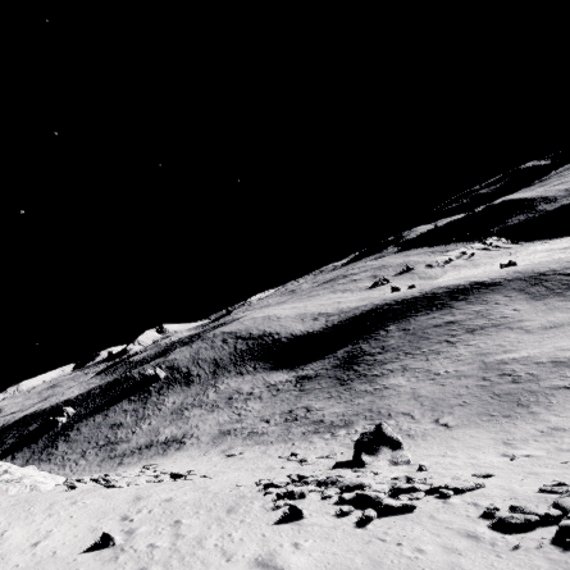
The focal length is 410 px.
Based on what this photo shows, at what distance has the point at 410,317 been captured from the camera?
237 feet

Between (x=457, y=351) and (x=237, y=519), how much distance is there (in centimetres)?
3862

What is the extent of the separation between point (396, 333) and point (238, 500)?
2054 inches

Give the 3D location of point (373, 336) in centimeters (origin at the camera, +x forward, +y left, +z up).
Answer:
(7210, -1482, -915)

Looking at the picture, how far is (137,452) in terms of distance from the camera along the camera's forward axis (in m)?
60.0

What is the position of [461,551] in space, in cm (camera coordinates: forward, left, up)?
(1100, -450, -693)

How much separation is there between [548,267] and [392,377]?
136 feet

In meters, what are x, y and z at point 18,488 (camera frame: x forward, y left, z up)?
(24.71, 17.05, -13.11)

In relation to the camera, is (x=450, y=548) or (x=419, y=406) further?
(x=419, y=406)

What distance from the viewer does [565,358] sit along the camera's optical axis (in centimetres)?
3473

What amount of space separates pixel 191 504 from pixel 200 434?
41.7 m

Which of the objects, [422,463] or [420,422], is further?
[420,422]

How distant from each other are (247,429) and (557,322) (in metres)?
37.8

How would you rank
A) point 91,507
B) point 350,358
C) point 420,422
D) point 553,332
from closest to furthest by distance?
1. point 91,507
2. point 420,422
3. point 553,332
4. point 350,358

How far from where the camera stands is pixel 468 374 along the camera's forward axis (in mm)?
38349

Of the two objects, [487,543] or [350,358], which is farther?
[350,358]

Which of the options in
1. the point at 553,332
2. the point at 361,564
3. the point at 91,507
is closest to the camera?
the point at 361,564

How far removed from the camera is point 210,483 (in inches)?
927

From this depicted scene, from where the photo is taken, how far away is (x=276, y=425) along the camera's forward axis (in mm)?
49303

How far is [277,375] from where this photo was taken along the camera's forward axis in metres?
77.6

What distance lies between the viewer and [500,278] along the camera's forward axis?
73.8 metres

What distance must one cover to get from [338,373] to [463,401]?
95.0 ft

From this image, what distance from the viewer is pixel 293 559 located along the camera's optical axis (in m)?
11.6
